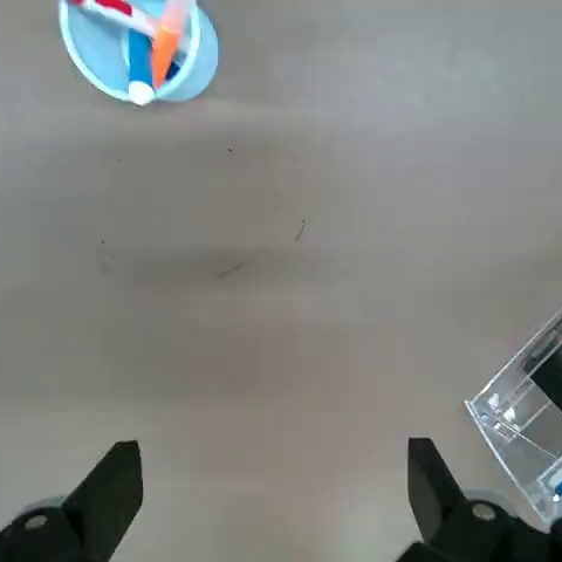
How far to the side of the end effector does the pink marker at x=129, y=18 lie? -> 11.1 cm to the left
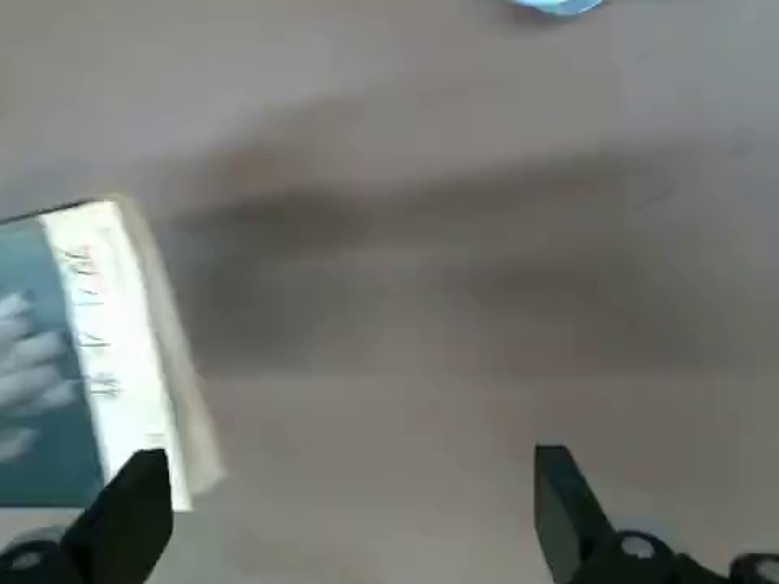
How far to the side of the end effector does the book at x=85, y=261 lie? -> 16.4 cm to the left
